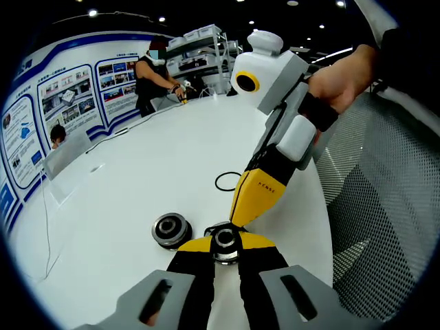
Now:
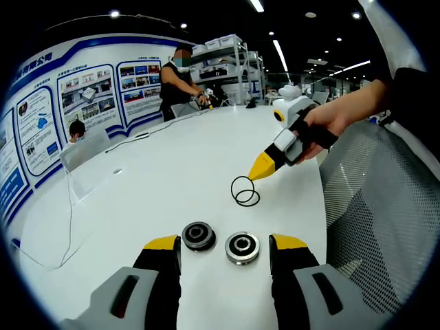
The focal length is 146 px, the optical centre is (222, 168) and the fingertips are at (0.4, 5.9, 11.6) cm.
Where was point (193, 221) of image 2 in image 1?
[166, 212]
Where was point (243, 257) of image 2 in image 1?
[228, 255]
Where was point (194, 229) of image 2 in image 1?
[165, 222]
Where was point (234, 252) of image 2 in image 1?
[217, 249]
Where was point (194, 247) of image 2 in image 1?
[167, 245]
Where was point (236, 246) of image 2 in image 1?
[218, 241]
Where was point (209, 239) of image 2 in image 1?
[183, 234]
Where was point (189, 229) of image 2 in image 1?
[160, 222]
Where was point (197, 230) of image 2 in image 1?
[169, 223]
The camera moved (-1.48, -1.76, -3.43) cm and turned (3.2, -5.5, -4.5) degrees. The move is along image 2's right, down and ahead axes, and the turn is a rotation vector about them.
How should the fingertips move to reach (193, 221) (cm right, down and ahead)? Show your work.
Match in image 1: (166, 212)
Lens distortion: too large to triangulate
Estimated depth ≈ 21.8 cm
Right of the camera ≈ -4.7 cm
Down from the camera ≈ 8.4 cm
Offset = (right, down, depth) − fingertips = (-4.7, 8.4, 21.8) − (0.4, 5.9, 11.6) = (-5.1, 2.5, 10.2) cm
Between the fingers? no
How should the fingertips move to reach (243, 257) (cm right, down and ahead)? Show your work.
Match in image 1: (228, 255)
Lens distortion: too large to triangulate
Estimated depth ≈ 13.8 cm
Right of the camera ≈ 2.2 cm
Down from the camera ≈ 9.9 cm
Offset = (right, down, depth) − fingertips = (2.2, 9.9, 13.8) − (0.4, 5.9, 11.6) = (1.8, 4.0, 2.2) cm
Between the fingers? no
